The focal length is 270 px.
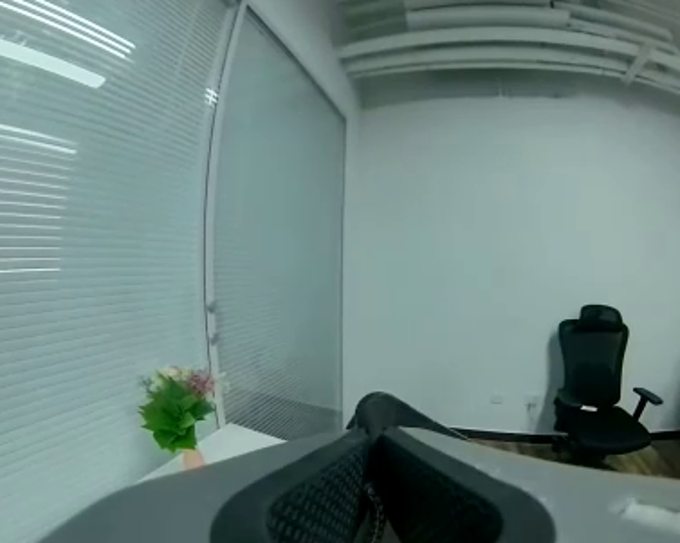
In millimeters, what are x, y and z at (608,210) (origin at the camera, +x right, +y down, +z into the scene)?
(1900, -485, 1391)

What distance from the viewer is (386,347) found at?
1942mm

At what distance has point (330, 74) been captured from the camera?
161.6 centimetres

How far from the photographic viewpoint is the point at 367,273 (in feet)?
6.49

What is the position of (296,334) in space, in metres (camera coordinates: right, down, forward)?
(-0.227, 0.324, 1.387)

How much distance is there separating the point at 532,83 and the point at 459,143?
33.14 inches

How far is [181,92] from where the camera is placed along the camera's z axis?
74.7cm

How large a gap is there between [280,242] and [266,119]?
55.5 centimetres

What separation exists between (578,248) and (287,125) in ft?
6.57

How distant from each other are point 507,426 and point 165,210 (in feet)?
8.01

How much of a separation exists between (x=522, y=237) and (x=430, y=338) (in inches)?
38.41

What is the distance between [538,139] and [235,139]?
1973 mm

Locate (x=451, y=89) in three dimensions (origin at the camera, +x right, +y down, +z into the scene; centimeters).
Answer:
(83.7, -146.2, 183.0)

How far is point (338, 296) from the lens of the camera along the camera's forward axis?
6.152 feet

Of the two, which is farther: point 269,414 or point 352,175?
point 352,175

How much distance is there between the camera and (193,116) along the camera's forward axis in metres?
0.81

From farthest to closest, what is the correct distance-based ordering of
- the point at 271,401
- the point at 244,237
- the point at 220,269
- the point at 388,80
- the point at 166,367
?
the point at 388,80 → the point at 271,401 → the point at 244,237 → the point at 220,269 → the point at 166,367

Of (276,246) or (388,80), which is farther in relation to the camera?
(388,80)

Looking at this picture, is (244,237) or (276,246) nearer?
(244,237)

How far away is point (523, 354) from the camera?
5.328 feet

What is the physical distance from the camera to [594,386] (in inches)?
49.41

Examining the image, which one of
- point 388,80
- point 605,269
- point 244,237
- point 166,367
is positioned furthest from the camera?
point 388,80

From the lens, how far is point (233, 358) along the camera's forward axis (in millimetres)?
981
